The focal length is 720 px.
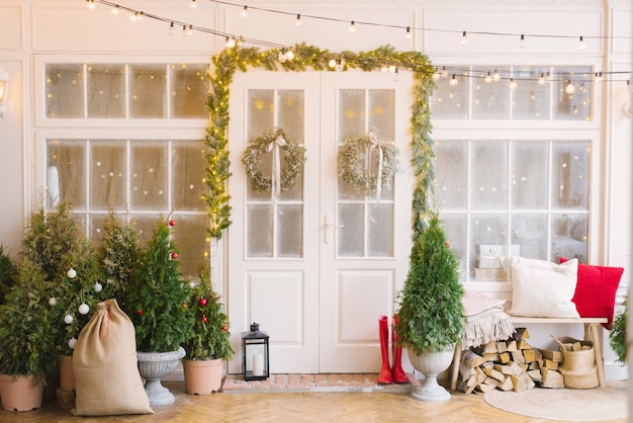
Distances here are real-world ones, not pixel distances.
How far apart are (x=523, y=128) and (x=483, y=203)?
681mm

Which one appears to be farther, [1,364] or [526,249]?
[526,249]

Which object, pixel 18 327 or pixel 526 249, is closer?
pixel 18 327

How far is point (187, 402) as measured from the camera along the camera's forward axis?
5.14m

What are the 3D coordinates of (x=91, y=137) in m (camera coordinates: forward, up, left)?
(5.68, 0.59, 1.78)

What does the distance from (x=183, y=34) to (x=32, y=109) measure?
136 centimetres

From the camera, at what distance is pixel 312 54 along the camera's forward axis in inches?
223

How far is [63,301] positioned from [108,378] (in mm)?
670

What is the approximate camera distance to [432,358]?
16.7 feet

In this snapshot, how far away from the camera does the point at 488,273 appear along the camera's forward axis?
5797 millimetres

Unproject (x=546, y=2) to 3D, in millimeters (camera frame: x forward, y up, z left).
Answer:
(5711, 1661, -1830)

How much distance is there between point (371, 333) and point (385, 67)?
2114 millimetres

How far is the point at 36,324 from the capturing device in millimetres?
4875

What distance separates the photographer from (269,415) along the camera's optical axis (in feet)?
15.9

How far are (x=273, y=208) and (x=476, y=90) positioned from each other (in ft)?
6.19

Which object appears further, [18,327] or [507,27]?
[507,27]

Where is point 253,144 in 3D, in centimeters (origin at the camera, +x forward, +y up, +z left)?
(562, 53, 49)

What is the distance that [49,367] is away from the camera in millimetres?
4930

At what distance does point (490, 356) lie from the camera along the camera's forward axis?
541 cm

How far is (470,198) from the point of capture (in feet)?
19.0

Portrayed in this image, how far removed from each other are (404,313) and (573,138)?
2.02 meters
